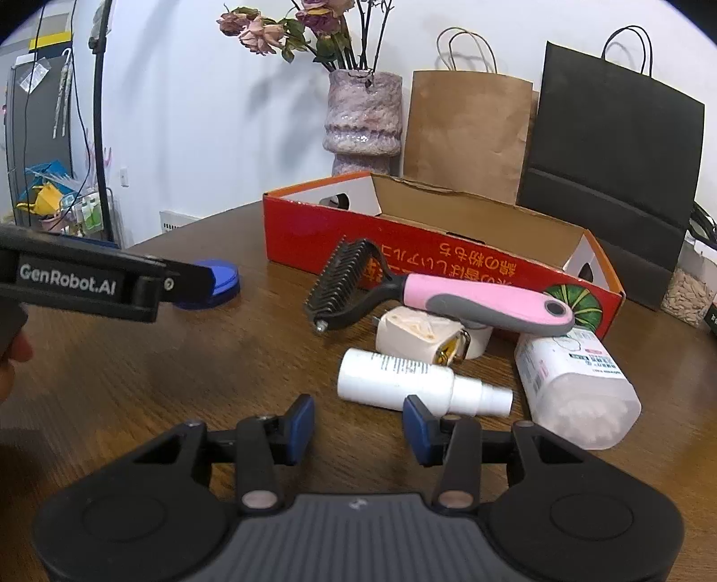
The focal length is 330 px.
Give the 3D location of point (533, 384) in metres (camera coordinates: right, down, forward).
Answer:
(0.102, 0.035, 0.174)

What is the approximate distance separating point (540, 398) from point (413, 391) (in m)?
0.07

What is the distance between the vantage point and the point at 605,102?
10.62 inches

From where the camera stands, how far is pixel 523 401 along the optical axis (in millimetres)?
193

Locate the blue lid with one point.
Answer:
(220, 280)

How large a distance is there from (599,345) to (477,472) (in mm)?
177

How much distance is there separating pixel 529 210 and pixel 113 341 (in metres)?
0.48

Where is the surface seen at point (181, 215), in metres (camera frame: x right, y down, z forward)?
(-0.621, -0.379, 1.002)

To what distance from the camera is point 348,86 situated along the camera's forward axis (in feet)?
1.38

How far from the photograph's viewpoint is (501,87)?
1.211 feet

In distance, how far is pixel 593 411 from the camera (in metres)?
0.14

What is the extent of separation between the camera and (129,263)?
9.5 cm

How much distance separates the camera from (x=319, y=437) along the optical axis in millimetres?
166

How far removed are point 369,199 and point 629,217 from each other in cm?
37.6

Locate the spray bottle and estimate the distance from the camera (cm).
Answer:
(403, 381), 16.9 cm

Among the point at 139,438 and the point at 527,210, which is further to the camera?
the point at 527,210

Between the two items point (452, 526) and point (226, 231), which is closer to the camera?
point (452, 526)

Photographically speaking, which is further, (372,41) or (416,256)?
(372,41)

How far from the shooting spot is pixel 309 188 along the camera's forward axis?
35.5 cm
